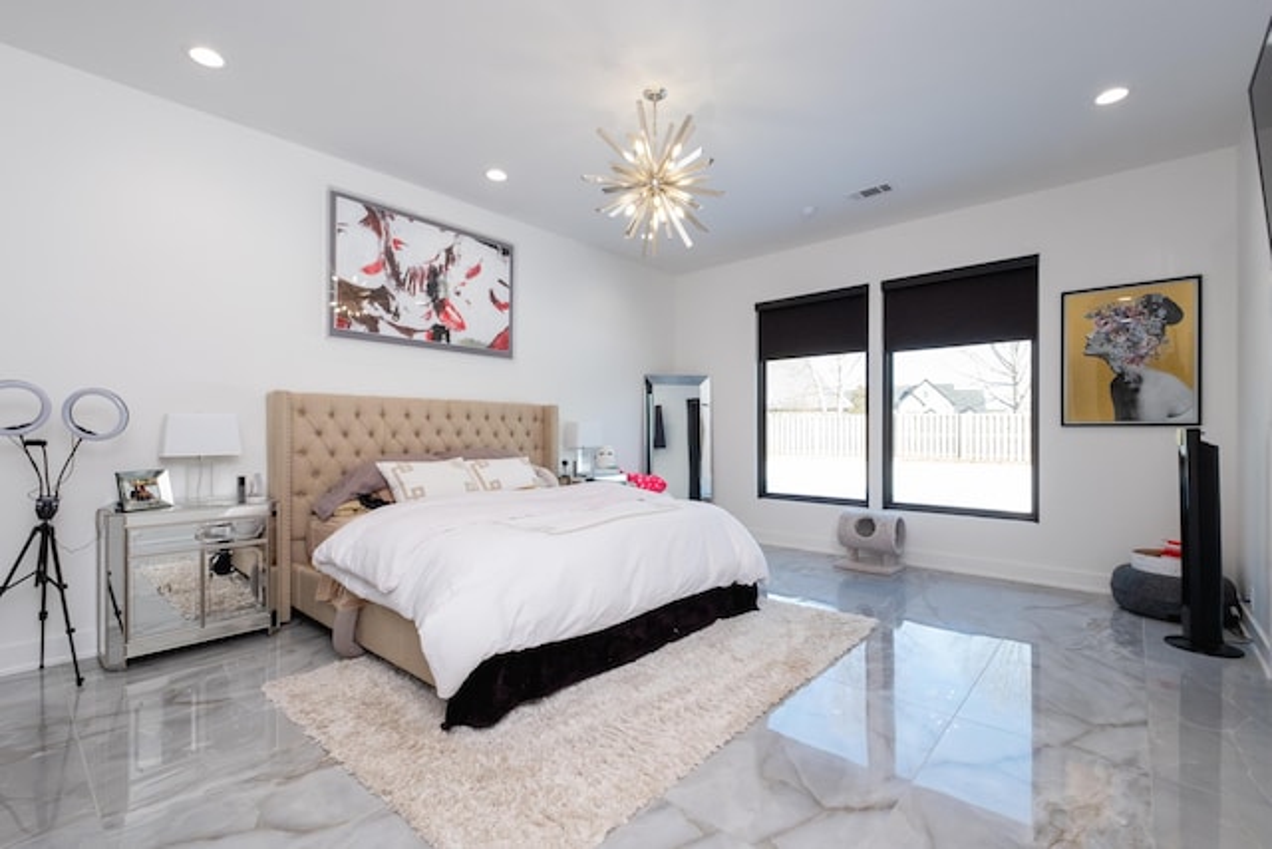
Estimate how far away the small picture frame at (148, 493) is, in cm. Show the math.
Opposite edges: (117, 490), (172, 490)
True span: about 28.9 cm
Span in the image = 172 - 117 = 55 px
Focal length: about 570 px
Depth = focal length * true span / span in the image = 570 * 28.9 / 55 = 299.5 cm
